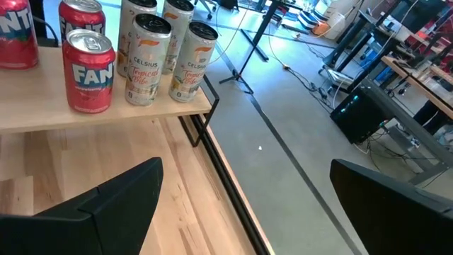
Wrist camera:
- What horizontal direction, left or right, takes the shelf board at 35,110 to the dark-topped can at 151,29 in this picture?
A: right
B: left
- A: right
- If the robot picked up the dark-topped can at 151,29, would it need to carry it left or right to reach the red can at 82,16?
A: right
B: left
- B: left
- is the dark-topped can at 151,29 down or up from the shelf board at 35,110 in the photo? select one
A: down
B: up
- B: up
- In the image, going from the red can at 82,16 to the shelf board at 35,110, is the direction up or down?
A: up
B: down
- B: down
